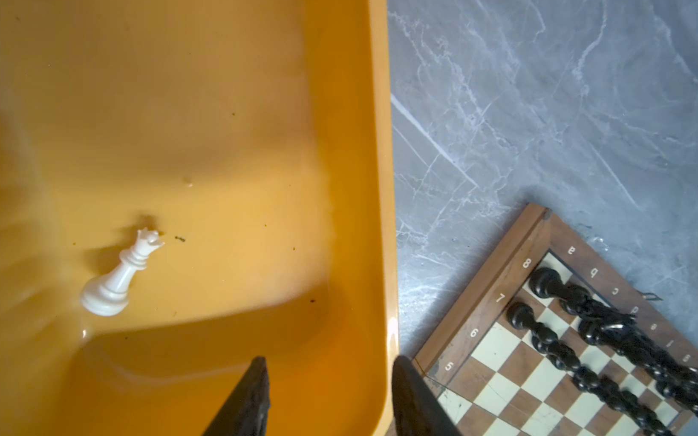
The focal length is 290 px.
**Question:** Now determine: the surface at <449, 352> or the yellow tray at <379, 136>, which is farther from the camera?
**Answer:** surface at <449, 352>

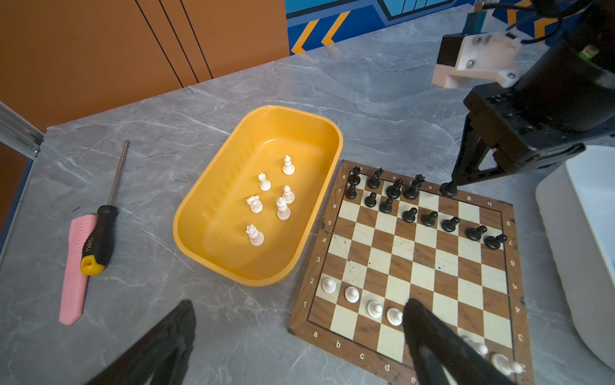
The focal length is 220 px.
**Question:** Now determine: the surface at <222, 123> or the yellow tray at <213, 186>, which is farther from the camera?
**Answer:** surface at <222, 123>

